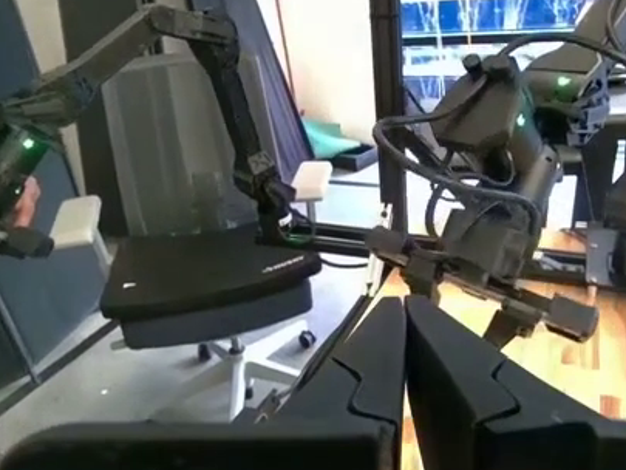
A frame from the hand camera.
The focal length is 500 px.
Q1. Of pixel (125, 404) and pixel (588, 146), which one is farther from the camera?
A1. pixel (125, 404)

Q2. Under 0.4m from the camera, pixel (581, 190)? (yes/no)
A2. no

Q3. Pixel (11, 19) or pixel (248, 16), which one's closer?
A3. pixel (11, 19)

Q4. Pixel (490, 194): less than 0.71m from camera? (yes/no)
A4. yes

Q5. Estimate the camera's range to pixel (266, 54). (in m) Leave out the unit.
A5. 3.28

